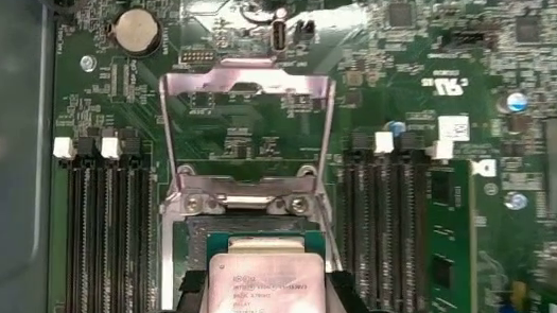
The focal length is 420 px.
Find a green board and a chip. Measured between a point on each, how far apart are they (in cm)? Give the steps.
Green board: at (425, 56), depth ≈ 19.3 cm
Chip: at (526, 24), depth ≈ 19.2 cm
Gap in the image plane ≈ 4.9 cm
Depth gap = 19.3 - 19.2 = 0.1 cm
Straight-line distance = sqrt(gap in the image plane^2 + depth gap^2) = sqrt(4.9^2 + 0.1^2) = 4.9 cm
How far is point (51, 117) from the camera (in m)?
0.196
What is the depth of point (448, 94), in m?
0.192
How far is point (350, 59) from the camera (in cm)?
19.4
